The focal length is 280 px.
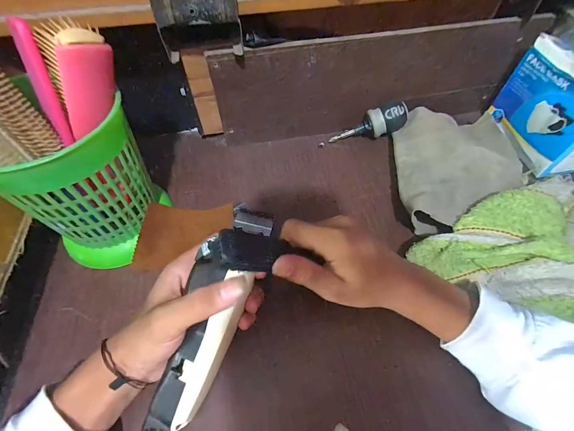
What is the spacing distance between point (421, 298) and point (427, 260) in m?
0.07

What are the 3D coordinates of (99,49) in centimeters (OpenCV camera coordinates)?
(-13.0, -11.5, 19.7)

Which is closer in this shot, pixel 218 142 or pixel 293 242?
pixel 293 242

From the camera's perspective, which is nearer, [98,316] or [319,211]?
[98,316]

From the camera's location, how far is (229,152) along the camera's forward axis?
403 millimetres

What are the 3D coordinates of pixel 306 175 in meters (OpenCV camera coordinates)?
(0.026, -0.052, 0.378)

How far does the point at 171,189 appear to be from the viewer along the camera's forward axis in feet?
1.18

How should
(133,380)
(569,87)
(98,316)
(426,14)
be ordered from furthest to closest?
(426,14), (569,87), (98,316), (133,380)

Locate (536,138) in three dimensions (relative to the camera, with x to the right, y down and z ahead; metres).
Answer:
(0.317, -0.098, 0.361)

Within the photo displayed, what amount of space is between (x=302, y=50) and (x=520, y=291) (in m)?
0.33

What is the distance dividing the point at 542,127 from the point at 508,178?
93 millimetres

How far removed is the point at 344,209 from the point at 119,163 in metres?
0.24

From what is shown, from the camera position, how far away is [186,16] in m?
0.25

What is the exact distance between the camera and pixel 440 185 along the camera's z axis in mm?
318

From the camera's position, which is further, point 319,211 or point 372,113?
point 372,113

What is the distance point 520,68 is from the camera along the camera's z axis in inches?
14.62

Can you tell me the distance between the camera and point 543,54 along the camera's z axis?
33.6cm

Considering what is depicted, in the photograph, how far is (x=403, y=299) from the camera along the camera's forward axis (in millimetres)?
228

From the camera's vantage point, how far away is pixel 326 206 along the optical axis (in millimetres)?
348

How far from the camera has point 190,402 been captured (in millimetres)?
202

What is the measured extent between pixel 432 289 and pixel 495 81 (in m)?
0.35

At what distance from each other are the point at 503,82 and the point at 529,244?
0.26m

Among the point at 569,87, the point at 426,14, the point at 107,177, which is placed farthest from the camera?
the point at 426,14
